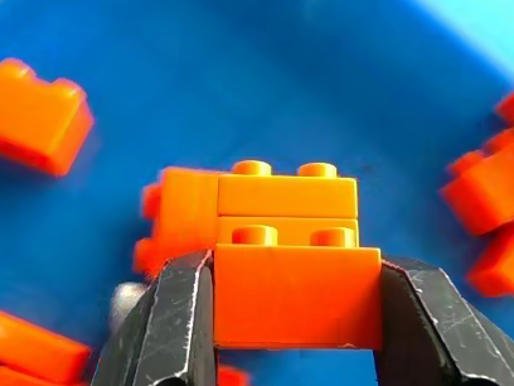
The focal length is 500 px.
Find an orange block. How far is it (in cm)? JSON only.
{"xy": [297, 295], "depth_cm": 9.4}
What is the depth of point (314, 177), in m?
0.113
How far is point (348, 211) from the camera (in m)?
0.111
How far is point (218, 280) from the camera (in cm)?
9.4
